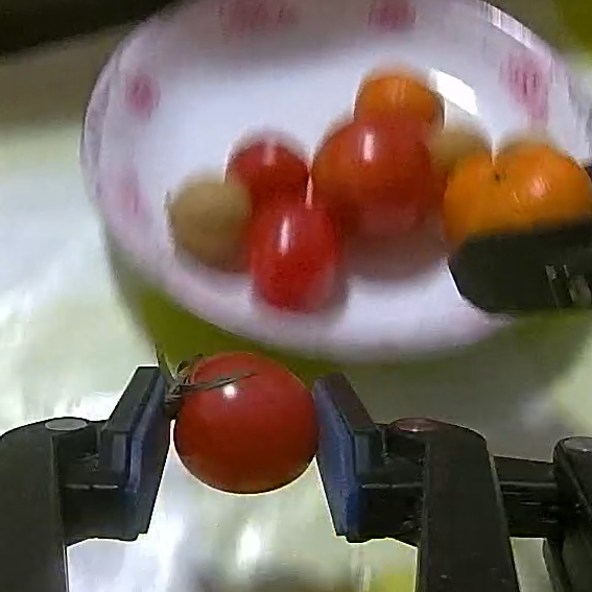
Query: If two balls were rolled at equal speed straight from the camera, one to the red tomato at (245, 430) and one to the orange fruit at (391, 91), which object would be hit later, the orange fruit at (391, 91) or the red tomato at (245, 430)?
Result: the orange fruit
Query: Suppose both were swapped for identical balls at the same spots. Which ball would appear larger, the orange fruit at (391, 91) or the red tomato at (245, 430)?
Result: the red tomato
Query: If I exchange the positions of the red tomato at (245, 430) and the orange fruit at (391, 91), which way does the red tomato at (245, 430) travel in this photo, left or right?
Result: right
Query: If the orange fruit at (391, 91) and the red tomato at (245, 430) were swept rightward together in the camera's view, which of the red tomato at (245, 430) or the orange fruit at (391, 91) would be at the back, liable to be bumped from behind?
Result: the red tomato
